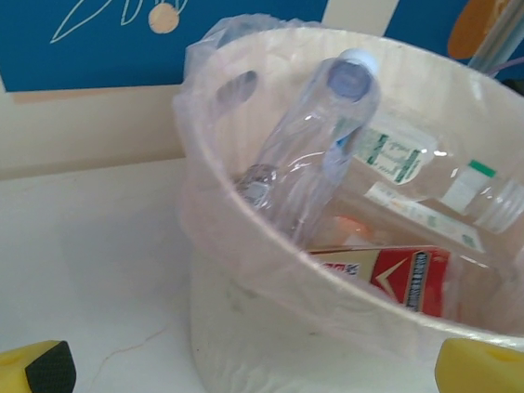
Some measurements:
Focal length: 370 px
Seen from the camera, the white label at [439, 223] lies at a depth of 261 millimeters.
Comparing distances from the fingertips to the bottle at [297, 172] and to the bin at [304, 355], the shorter one belongs to the bin.
The left-right offset of the white label at [439, 223] with respect to the end effector is 135 millimeters to the right.
